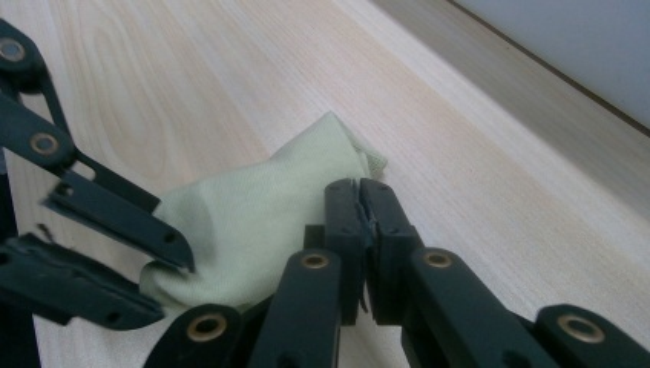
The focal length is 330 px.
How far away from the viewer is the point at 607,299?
0.360 ft

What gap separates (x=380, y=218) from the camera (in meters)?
0.076

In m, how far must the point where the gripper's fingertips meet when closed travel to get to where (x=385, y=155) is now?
0.041

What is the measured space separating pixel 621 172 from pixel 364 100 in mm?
106

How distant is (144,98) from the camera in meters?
0.173

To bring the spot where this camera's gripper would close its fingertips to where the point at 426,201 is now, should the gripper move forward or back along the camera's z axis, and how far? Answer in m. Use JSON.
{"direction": "forward", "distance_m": 0.019}

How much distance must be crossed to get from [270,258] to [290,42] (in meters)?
0.132

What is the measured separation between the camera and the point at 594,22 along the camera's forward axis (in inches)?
4.70

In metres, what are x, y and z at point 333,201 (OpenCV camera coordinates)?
(0.002, 0.004, 0.083)

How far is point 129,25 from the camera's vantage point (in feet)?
0.659

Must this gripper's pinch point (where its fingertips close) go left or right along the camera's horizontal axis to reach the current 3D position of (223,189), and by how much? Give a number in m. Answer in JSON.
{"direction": "left", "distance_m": 0.039}

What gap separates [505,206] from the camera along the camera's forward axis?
0.127 metres

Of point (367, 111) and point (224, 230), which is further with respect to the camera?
point (367, 111)

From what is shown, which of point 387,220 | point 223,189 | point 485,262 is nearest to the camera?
point 387,220

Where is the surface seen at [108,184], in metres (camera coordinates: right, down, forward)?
(-0.061, 0.000, 0.093)

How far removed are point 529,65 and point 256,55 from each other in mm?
135

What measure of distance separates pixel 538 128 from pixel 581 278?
0.062 meters

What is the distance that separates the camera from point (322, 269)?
2.57 inches

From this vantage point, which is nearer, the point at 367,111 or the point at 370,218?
the point at 370,218

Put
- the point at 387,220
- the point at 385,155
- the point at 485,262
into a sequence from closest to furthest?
the point at 387,220, the point at 485,262, the point at 385,155

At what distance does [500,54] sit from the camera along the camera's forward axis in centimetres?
15.9

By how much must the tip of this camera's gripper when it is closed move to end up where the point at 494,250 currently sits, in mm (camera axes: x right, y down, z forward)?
(53, 16, 8)

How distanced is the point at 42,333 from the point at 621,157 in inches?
9.19

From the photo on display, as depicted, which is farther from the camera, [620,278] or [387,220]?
[620,278]

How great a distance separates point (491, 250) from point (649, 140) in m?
0.081

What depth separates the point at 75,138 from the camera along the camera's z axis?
16.5cm

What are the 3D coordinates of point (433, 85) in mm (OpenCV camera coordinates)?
(51, -47, 156)
